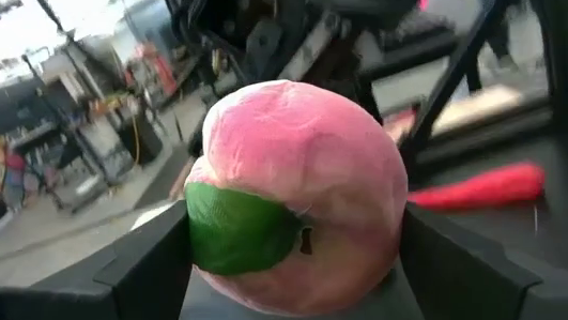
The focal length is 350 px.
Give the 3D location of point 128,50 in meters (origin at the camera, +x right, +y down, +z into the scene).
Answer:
(-2.141, -1.504, 4.627)

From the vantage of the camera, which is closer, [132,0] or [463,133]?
[463,133]

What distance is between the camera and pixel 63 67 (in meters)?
4.31

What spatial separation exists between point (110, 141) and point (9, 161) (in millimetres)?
1643

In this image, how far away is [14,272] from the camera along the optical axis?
3.07 m

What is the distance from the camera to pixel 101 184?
4.02 m

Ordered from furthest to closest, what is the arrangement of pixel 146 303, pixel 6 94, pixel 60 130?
pixel 60 130, pixel 6 94, pixel 146 303

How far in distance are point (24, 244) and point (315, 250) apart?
459.9 cm

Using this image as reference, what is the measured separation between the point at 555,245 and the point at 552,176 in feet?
0.34

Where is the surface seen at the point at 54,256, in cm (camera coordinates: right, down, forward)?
(-208.6, 87.4, 301.2)

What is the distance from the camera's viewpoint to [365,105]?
37.00 inches

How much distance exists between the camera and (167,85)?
16.631 feet

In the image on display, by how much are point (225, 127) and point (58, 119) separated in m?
4.37

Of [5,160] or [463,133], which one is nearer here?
[463,133]

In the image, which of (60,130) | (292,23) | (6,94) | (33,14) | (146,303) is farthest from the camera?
(33,14)

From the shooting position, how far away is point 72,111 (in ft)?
12.56

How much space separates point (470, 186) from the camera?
15.77 inches

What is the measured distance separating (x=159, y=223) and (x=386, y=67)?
0.82 metres

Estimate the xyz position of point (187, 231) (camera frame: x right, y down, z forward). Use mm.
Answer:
(-26, 19, 92)

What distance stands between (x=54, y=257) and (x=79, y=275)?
3.67 m

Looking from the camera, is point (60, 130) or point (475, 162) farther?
point (60, 130)

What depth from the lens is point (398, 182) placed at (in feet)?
0.32

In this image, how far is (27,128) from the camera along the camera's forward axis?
11.470 ft
